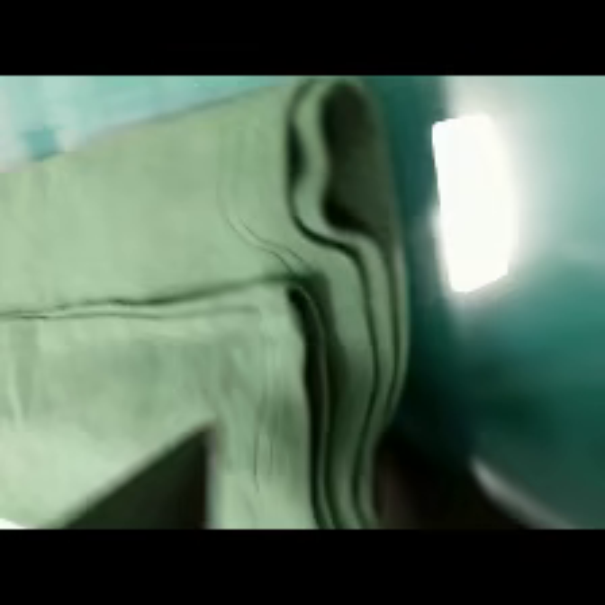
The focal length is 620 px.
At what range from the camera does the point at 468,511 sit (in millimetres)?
131

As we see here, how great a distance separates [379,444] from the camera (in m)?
0.18

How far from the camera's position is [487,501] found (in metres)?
0.14

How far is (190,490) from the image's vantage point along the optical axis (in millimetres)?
159
